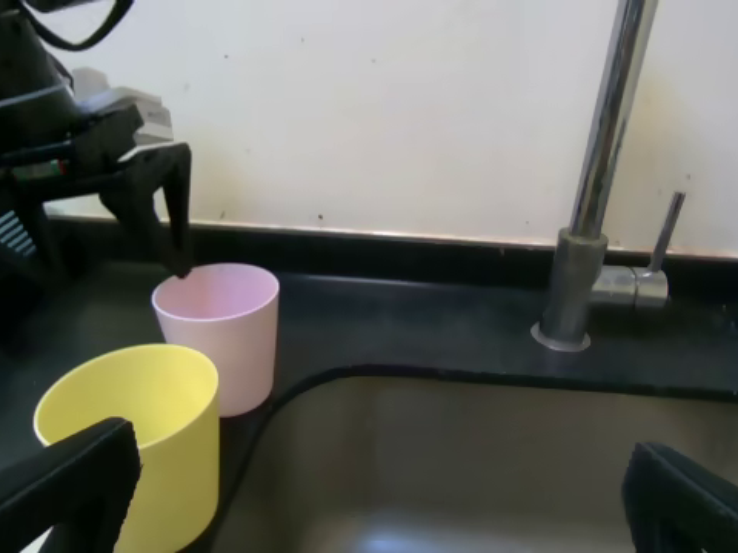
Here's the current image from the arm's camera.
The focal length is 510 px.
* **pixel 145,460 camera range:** 201 mm
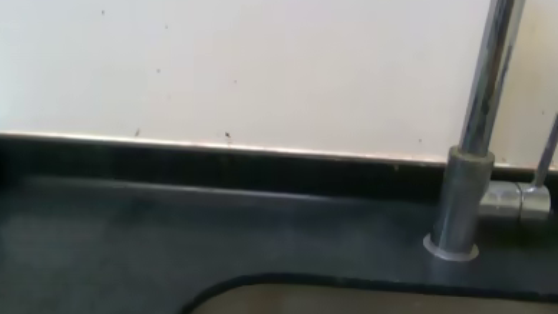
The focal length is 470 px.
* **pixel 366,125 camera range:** 493 mm
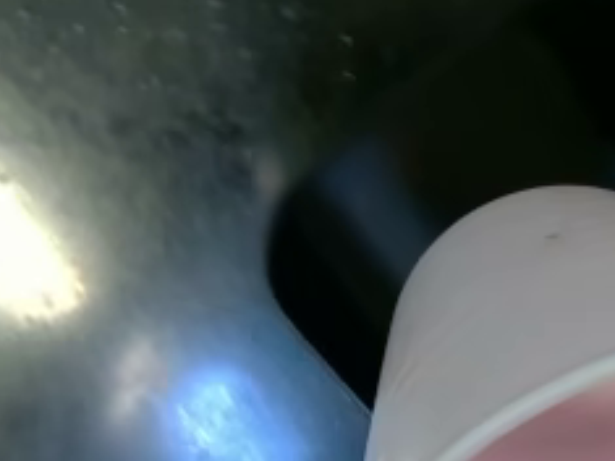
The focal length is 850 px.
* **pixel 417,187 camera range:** 198 mm
